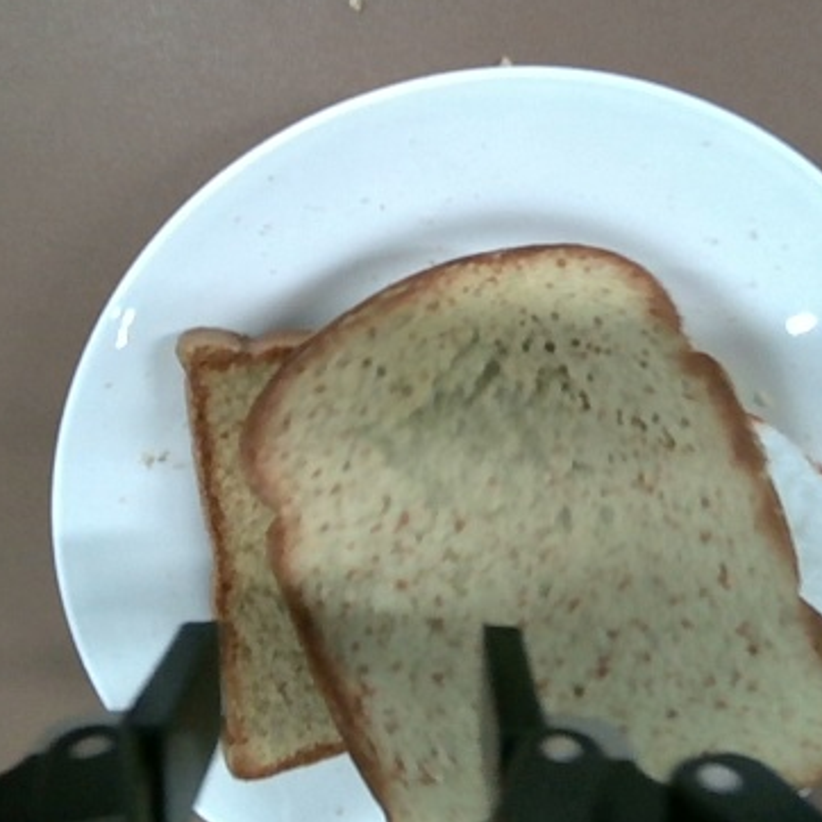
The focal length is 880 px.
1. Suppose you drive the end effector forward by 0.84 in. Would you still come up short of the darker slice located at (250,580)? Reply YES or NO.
YES
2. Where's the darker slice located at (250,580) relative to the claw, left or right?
left
